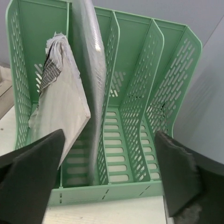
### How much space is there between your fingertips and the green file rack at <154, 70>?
226 millimetres

